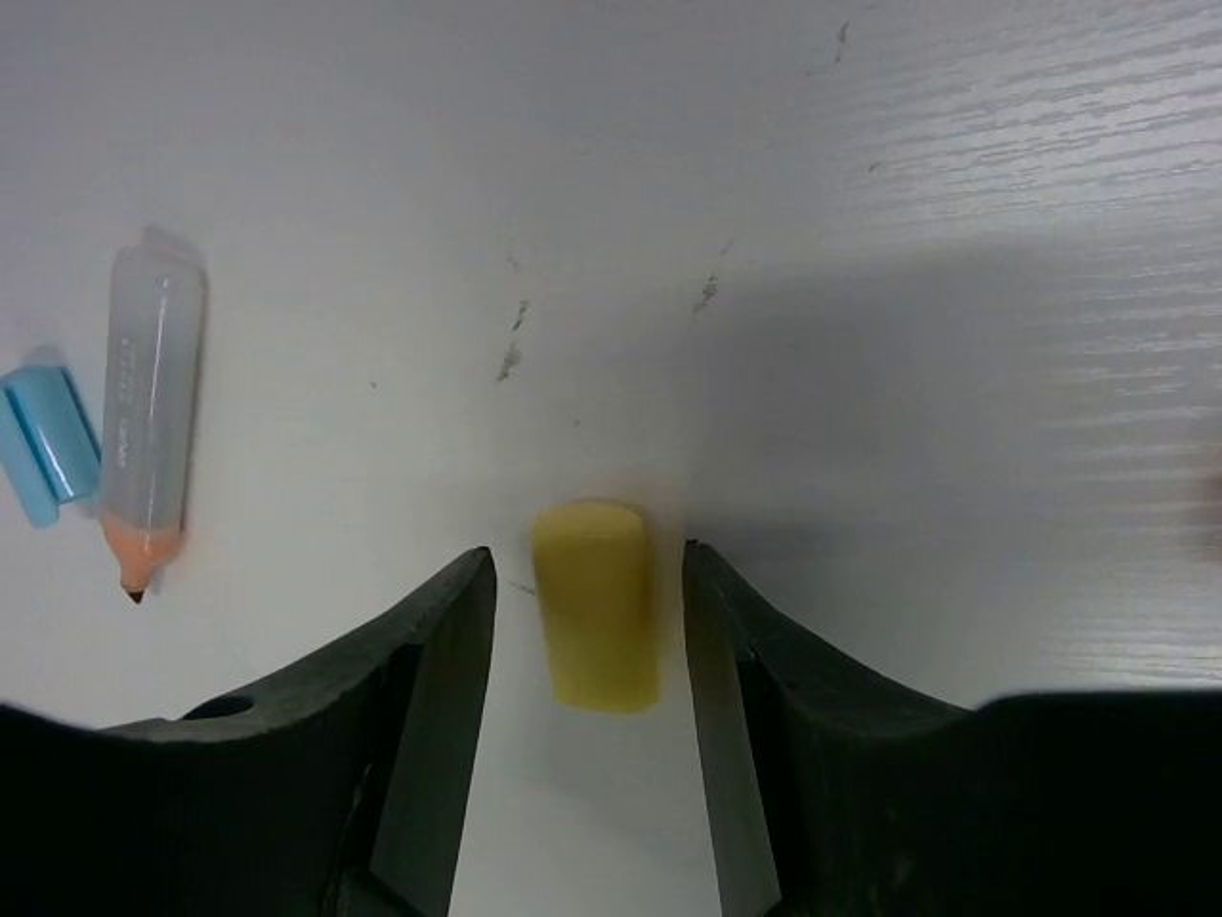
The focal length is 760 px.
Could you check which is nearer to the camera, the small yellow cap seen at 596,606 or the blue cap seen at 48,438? the small yellow cap
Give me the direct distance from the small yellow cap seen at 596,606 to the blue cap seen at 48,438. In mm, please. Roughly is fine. roughly 175 mm
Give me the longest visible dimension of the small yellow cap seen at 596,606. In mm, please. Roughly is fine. roughly 43 mm
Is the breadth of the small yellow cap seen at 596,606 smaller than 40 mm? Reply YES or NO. YES
